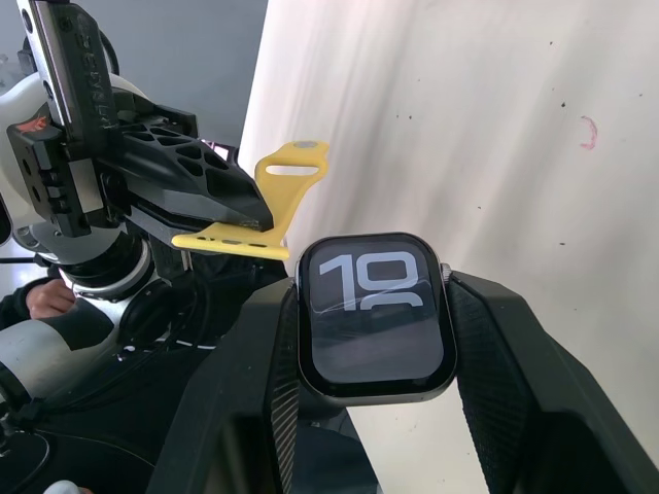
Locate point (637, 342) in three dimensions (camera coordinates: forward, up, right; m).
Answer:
(0.112, -0.026, 0.085)

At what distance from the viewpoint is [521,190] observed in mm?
153

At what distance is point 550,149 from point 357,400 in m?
0.113

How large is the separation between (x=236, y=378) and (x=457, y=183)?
14.9 cm

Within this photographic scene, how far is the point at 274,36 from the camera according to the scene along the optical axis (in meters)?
0.554

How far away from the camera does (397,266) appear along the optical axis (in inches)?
3.90

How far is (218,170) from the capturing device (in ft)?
0.433

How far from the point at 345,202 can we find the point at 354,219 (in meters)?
0.023

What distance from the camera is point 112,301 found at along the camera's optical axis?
0.354 meters

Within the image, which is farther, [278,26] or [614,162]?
[278,26]

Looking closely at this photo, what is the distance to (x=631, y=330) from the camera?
114mm

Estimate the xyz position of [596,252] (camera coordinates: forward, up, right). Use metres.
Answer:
(0.125, -0.002, 0.082)

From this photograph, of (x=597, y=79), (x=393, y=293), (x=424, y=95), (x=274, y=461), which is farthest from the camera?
(x=424, y=95)

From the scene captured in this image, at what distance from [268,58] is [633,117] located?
53.7 centimetres

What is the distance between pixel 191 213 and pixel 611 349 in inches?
5.30

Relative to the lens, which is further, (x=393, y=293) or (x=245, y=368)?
(x=393, y=293)

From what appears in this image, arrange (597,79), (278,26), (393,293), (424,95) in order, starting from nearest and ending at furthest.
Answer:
(393,293) < (597,79) < (424,95) < (278,26)

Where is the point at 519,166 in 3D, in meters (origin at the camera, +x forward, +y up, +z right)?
(0.154, 0.031, 0.072)

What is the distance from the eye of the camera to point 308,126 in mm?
392

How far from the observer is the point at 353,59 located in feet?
1.011

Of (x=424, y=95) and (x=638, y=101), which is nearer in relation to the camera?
(x=638, y=101)

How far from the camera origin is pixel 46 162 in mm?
140

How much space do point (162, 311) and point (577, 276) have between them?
33.7cm
